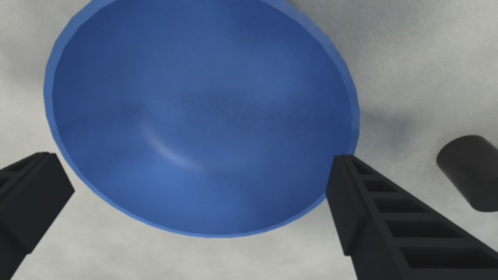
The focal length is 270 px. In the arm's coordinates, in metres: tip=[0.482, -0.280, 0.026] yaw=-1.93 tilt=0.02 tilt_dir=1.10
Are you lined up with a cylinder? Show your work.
Cylinder: at (472, 170)
Going straight down, the gripper lands at: (216, 100)
Error right in the picture ≈ 0.126 m
Error up in the picture ≈ -0.025 m
Picture right, in the arm's axes = (cos(yaw), sin(yaw)) = (cos(-1.93), sin(-1.93)) = (-0.352, -0.936)
Picture up, in the arm's axes = (-sin(yaw), cos(yaw)) = (0.936, -0.352)
Move = error right × picture right + error up × picture up = 0.126 × (-0.352, -0.936) + (-0.025) × (0.936, -0.352) = (-0.068, -0.109) m
Target = tip + move = (0.482, -0.280) + (-0.068, -0.109) = (0.414, -0.389) m
Length of the move = √((-0.068)² + (-0.109)²) = 0.128 m
Lined up (within 0.02 m)? 0.128 ≥ 0.02, so no
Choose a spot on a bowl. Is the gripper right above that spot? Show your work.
Bowl: at (201, 111)
Going straight down, the gripper lands at: (216, 100)
Error right in the picture ≈ -0.008 m
Error up in the picture ≈ -0.006 m
Picture right, in the arm's axes = (cos(yaw), sin(yaw)) = (cos(-1.93), sin(-1.93)) = (-0.352, -0.936)
Picture up, in the arm's axes = (-sin(yaw), cos(yaw)) = (0.936, -0.352)
Move = error right × picture right + error up × picture up = -0.008 × (-0.352, -0.936) + (-0.006) × (0.936, -0.352) = (-0.003, 0.010) m
Target = tip + move = (0.482, -0.280) + (-0.003, 0.010) = (0.479, -0.270) m
Length of the move = √((-0.003)² + 0.010²) = 0.010 m
Lined up (within 0.02 m)? 0.010 < 0.02, so yes
